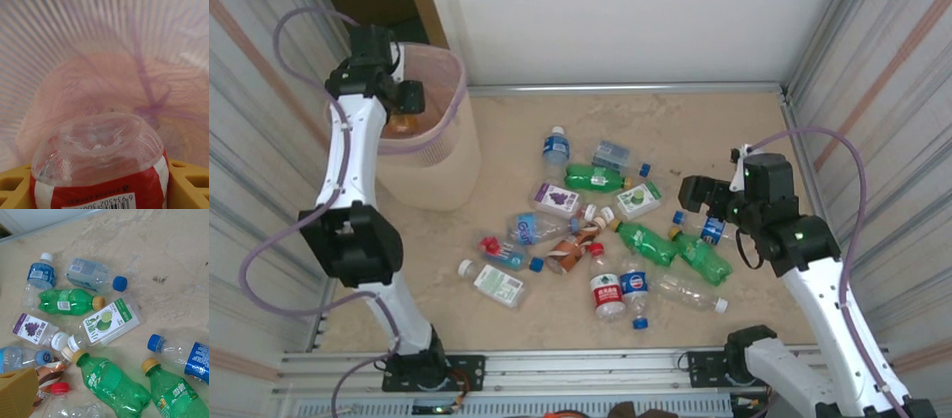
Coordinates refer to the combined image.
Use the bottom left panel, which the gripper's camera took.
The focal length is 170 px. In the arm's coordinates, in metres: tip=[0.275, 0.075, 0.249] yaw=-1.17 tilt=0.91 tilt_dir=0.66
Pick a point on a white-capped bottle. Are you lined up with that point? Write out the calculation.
White-capped bottle: at (40, 277)
Going straight down, the gripper lands at: (164, 384)
Offset right in the image ≈ -0.277 m
Offset up in the image ≈ 0.240 m
Image right, in the arm's axes = (cos(yaw), sin(yaw)) = (cos(-1.17), sin(-1.17)) = (0.390, -0.921)
Image up, in the arm's axes = (-sin(yaw), cos(yaw)) = (0.921, 0.390)
Move = offset right * image right + offset up * image up = -0.277 * (0.390, -0.921) + 0.240 * (0.921, 0.390) = (0.113, 0.349) m
Goal = tip + move = (0.275, 0.075) + (0.113, 0.349) = (0.388, 0.424) m
Distance to move = sqrt(0.113^2 + 0.349^2) = 0.367 m
Lined up (within 0.02 m)? 0.367 >= 0.02, so no
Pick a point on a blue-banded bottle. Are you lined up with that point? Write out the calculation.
Blue-banded bottle: at (199, 361)
Going straight down, the gripper lands at: (164, 384)
Offset right in the image ≈ 0.052 m
Offset up in the image ≈ 0.029 m
Image right, in the arm's axes = (cos(yaw), sin(yaw)) = (cos(-1.17), sin(-1.17)) = (0.390, -0.921)
Image up, in the arm's axes = (-sin(yaw), cos(yaw)) = (0.921, 0.390)
Move = offset right * image right + offset up * image up = 0.052 * (0.390, -0.921) + 0.029 * (0.921, 0.390) = (0.047, -0.037) m
Goal = tip + move = (0.275, 0.075) + (0.047, -0.037) = (0.322, 0.038) m
Distance to move = sqrt(0.047^2 + (-0.037)^2) = 0.060 m
Lined up (within 0.02 m)? 0.060 >= 0.02, so no
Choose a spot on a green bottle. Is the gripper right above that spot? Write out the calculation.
Green bottle: at (111, 383)
Going straight down, the gripper lands at: (164, 384)
Offset right in the image ≈ -0.085 m
Offset up in the image ≈ 0.000 m
Image right, in the arm's axes = (cos(yaw), sin(yaw)) = (cos(-1.17), sin(-1.17)) = (0.390, -0.921)
Image up, in the arm's axes = (-sin(yaw), cos(yaw)) = (0.921, 0.390)
Move = offset right * image right + offset up * image up = -0.085 * (0.390, -0.921) + 0.000 * (0.921, 0.390) = (-0.033, 0.078) m
Goal = tip + move = (0.275, 0.075) + (-0.033, 0.078) = (0.242, 0.153) m
Distance to move = sqrt((-0.033)^2 + 0.078^2) = 0.085 m
Lined up (within 0.02 m)? 0.085 >= 0.02, so no
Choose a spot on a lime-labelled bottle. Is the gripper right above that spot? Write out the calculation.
Lime-labelled bottle: at (108, 321)
Going straight down, the gripper lands at: (164, 384)
Offset right in the image ≈ -0.097 m
Offset up in the image ≈ 0.112 m
Image right, in the arm's axes = (cos(yaw), sin(yaw)) = (cos(-1.17), sin(-1.17)) = (0.390, -0.921)
Image up, in the arm's axes = (-sin(yaw), cos(yaw)) = (0.921, 0.390)
Move = offset right * image right + offset up * image up = -0.097 * (0.390, -0.921) + 0.112 * (0.921, 0.390) = (0.065, 0.133) m
Goal = tip + move = (0.275, 0.075) + (0.065, 0.133) = (0.340, 0.208) m
Distance to move = sqrt(0.065^2 + 0.133^2) = 0.148 m
Lined up (within 0.02 m)? 0.148 >= 0.02, so no
